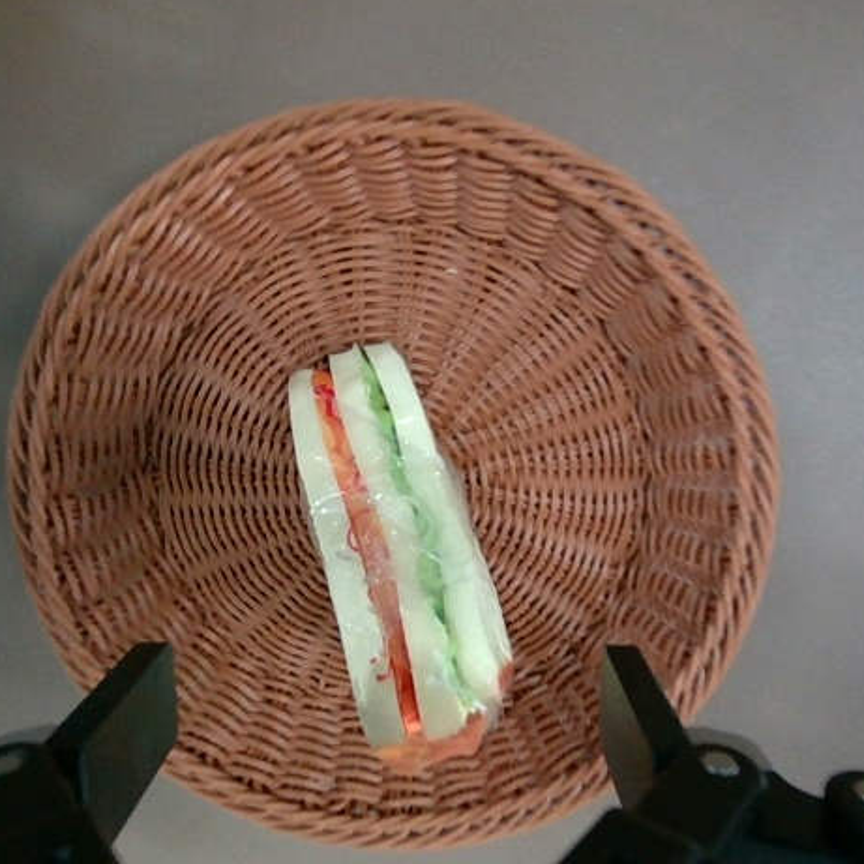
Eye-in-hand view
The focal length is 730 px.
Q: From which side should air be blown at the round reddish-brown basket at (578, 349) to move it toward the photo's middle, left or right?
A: right
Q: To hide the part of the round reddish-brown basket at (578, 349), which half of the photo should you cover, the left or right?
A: right
